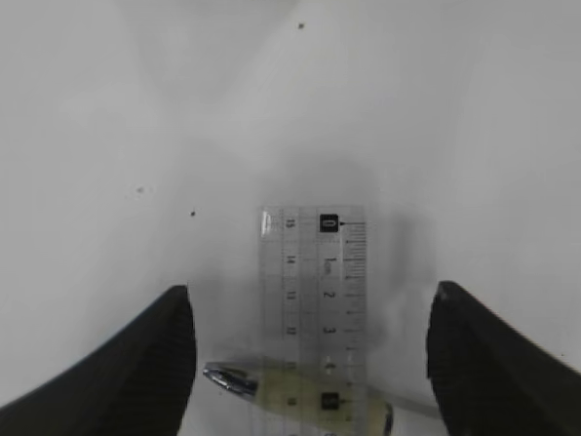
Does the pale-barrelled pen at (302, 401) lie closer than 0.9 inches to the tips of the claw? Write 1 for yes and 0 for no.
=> 0
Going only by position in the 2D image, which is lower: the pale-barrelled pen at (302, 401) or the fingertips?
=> the pale-barrelled pen at (302, 401)
